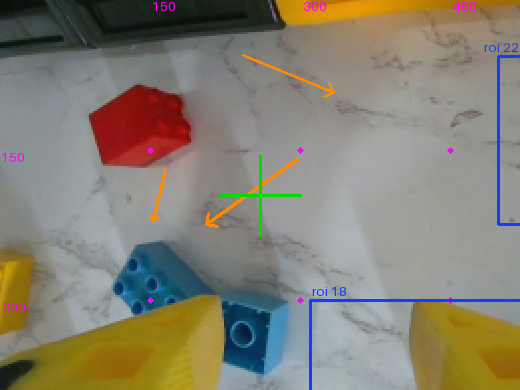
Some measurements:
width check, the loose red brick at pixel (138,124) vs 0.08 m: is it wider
No.

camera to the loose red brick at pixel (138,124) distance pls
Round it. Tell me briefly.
Roughly 0.23 m from the viewpoint.

